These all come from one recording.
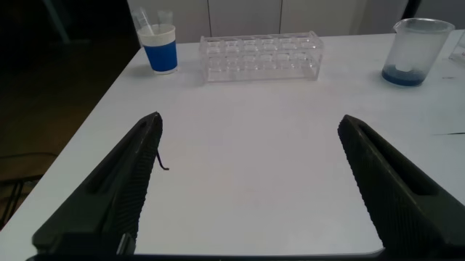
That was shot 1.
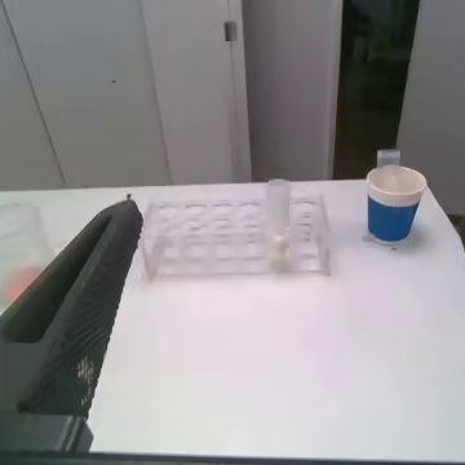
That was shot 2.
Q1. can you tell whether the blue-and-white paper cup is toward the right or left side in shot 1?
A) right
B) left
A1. B

